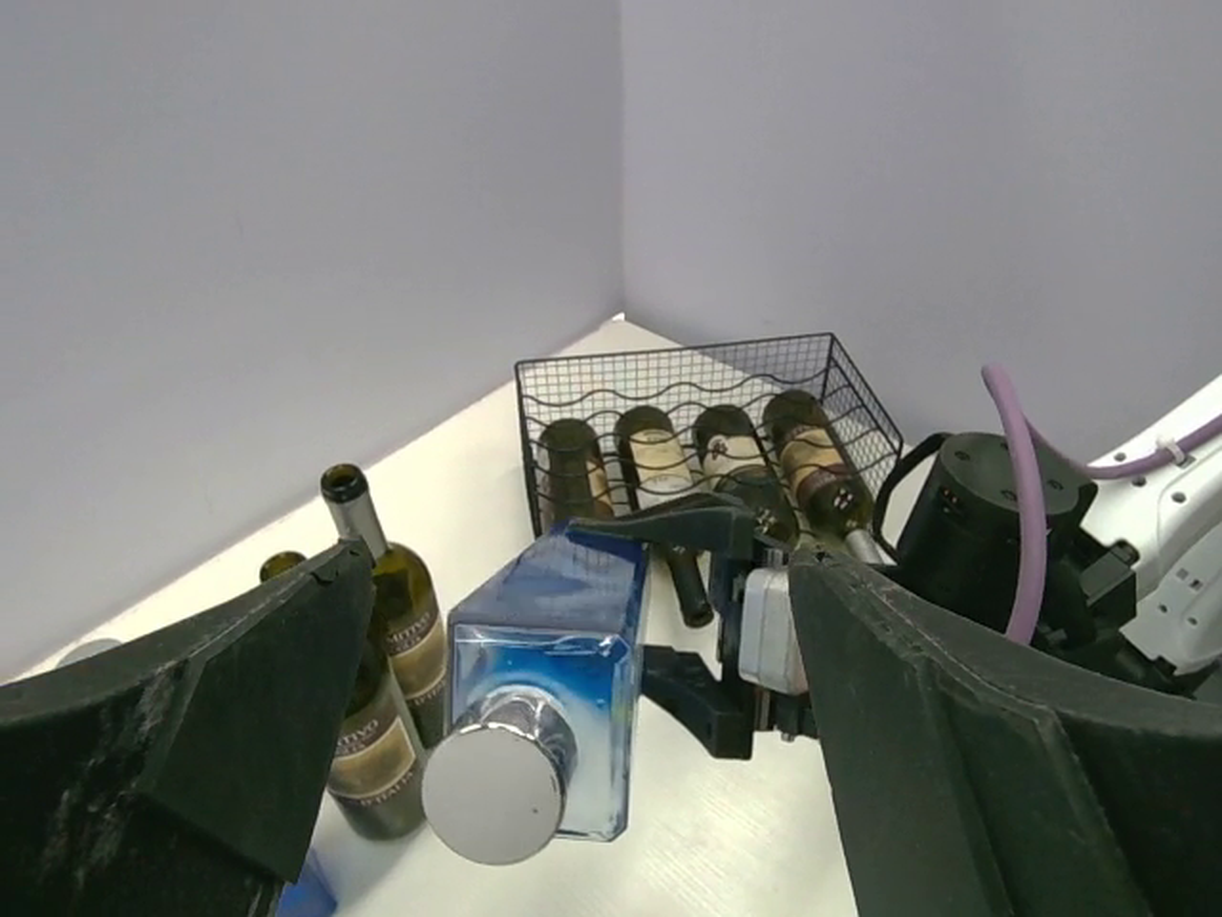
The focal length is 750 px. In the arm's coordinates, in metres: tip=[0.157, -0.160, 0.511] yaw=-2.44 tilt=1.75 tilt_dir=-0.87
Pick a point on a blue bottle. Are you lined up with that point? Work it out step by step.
Blue bottle: at (531, 763)
Spot straight below the gripper: (595, 776)
Error right in the picture ≈ -0.013 m
Error up in the picture ≈ -0.014 m
Picture right, in the arm's axes = (cos(yaw), sin(yaw)) = (cos(-2.44), sin(-2.44)) = (-0.764, -0.645)
Picture up, in the arm's axes = (-sin(yaw), cos(yaw)) = (0.645, -0.764)
Move = error right * picture right + error up * picture up = -0.013 * (-0.764, -0.645) + (-0.014) * (0.645, -0.764) = (0.001, 0.019) m
Target = tip + move = (0.157, -0.160) + (0.001, 0.019) = (0.158, -0.141) m
Distance to move = sqrt(0.001^2 + 0.019^2) = 0.019 m
Lined up (within 0.02 m)? 0.019 < 0.02, so yes
